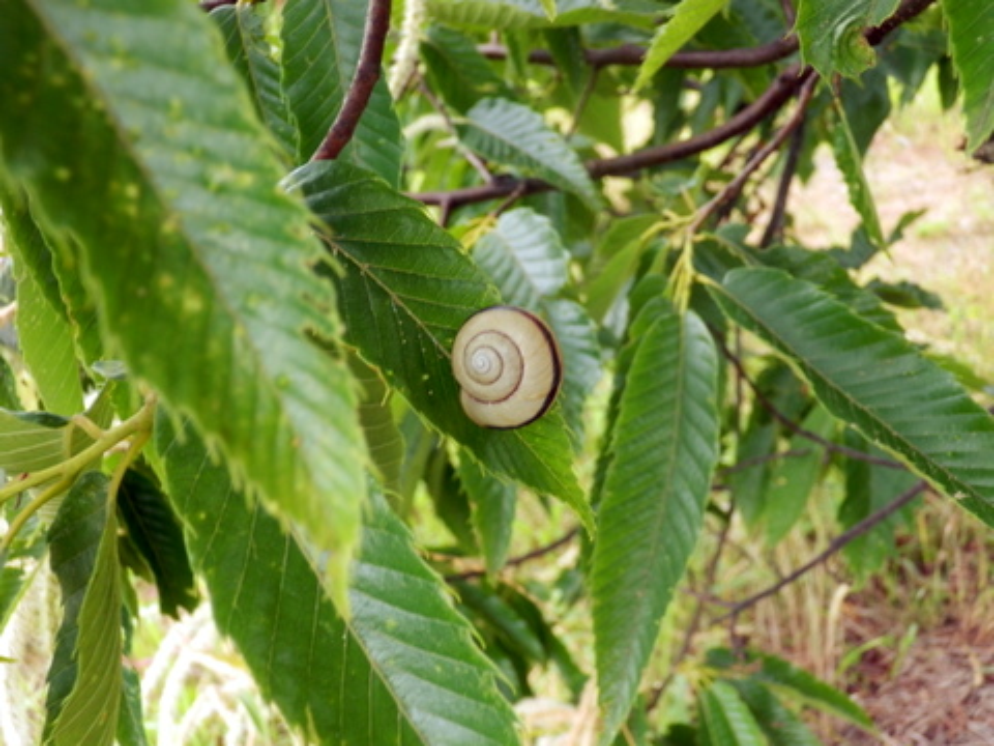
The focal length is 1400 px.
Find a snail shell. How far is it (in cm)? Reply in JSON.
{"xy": [506, 367], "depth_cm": 38.9}
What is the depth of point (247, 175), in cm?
27.1
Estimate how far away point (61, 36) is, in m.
0.263
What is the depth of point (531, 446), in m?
0.404
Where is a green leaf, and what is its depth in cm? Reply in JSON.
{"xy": [425, 320], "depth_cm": 39.6}
